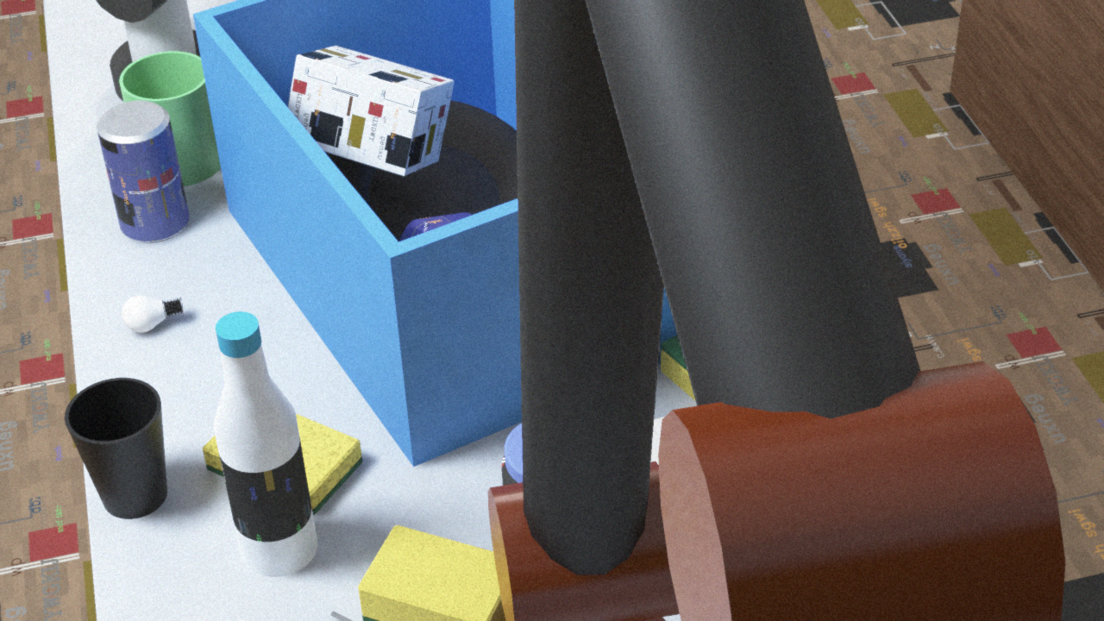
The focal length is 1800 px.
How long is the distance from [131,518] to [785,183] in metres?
0.932

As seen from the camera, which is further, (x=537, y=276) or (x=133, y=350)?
(x=133, y=350)

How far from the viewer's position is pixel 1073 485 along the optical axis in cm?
259.5

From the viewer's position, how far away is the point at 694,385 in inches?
25.19

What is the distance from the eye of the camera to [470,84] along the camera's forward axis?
5.840 feet

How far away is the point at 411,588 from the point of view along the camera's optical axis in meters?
1.320

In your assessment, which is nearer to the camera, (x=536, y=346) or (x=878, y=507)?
(x=878, y=507)

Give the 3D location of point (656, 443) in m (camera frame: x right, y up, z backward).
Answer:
(0.085, -0.108, -1.467)

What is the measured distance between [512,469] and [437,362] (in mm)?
151

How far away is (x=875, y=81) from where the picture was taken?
11.117 feet

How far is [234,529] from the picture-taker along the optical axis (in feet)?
4.670

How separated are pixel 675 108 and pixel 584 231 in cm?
26.3

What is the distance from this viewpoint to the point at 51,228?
3.119 m

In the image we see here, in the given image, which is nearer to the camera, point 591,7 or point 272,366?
point 591,7

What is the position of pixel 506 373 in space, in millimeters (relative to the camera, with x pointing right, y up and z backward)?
(-37, -51, -1462)

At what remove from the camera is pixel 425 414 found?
1441mm

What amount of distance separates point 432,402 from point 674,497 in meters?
0.806
